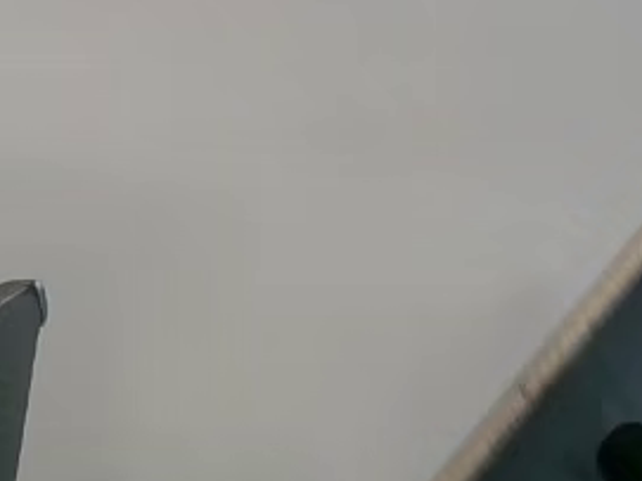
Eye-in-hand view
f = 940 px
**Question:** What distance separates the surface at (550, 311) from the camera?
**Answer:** approx. 5.2 inches

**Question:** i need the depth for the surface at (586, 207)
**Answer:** approx. 5.6 inches

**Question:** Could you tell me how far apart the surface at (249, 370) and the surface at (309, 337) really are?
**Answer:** approx. 0.4 inches

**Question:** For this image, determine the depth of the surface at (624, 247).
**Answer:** approx. 5.4 inches

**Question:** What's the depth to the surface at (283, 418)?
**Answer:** approx. 4.9 inches

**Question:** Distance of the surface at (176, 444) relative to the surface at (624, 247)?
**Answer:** approx. 2.7 inches

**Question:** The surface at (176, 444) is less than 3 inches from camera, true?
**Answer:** no

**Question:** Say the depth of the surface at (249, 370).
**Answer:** approx. 5.0 inches

